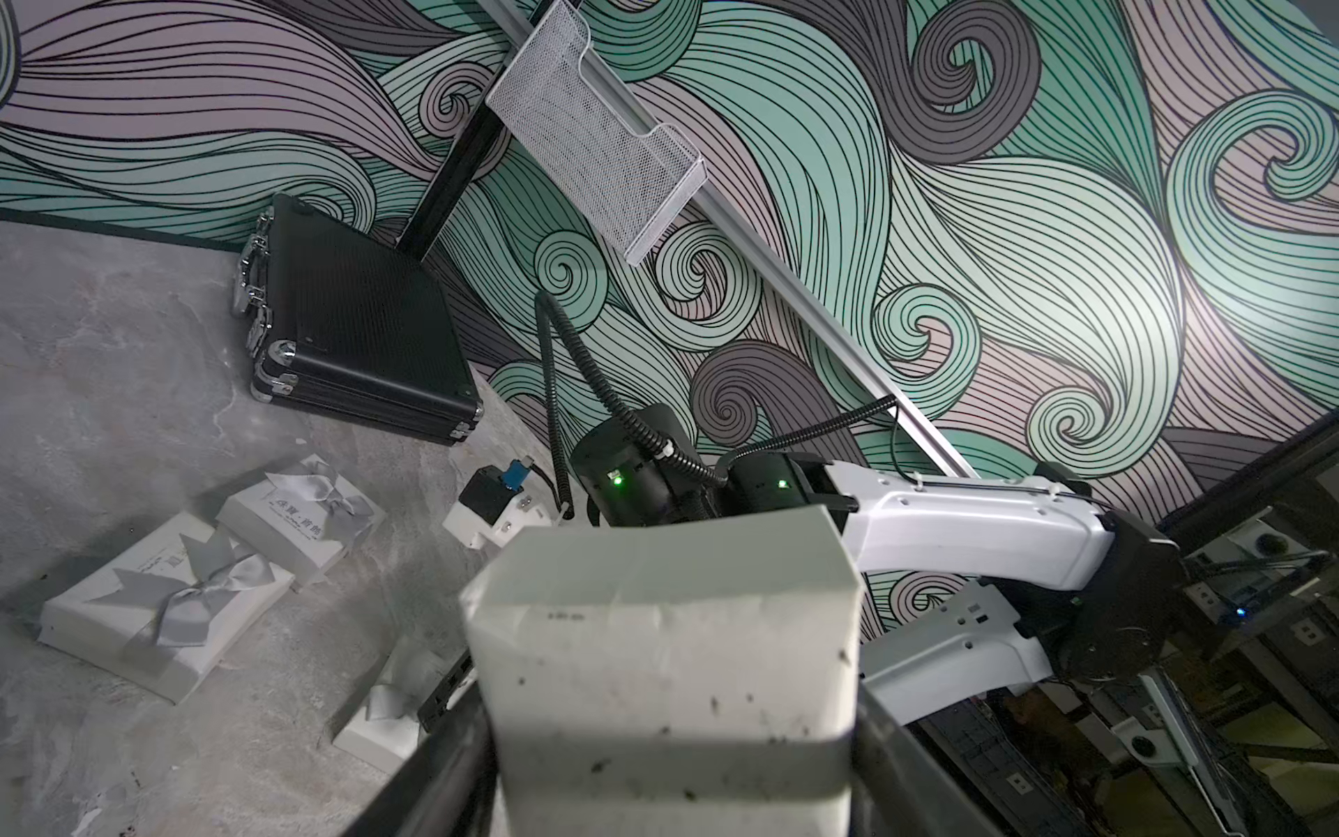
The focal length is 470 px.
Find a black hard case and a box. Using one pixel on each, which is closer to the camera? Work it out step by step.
Black hard case: at (351, 341), depth: about 46.7 cm
Box: at (127, 635), depth: about 24.0 cm
Depths: 24.0 < 46.7
Closer to the camera: box
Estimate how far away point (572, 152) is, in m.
0.593
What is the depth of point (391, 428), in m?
0.503
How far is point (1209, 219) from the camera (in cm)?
53.0
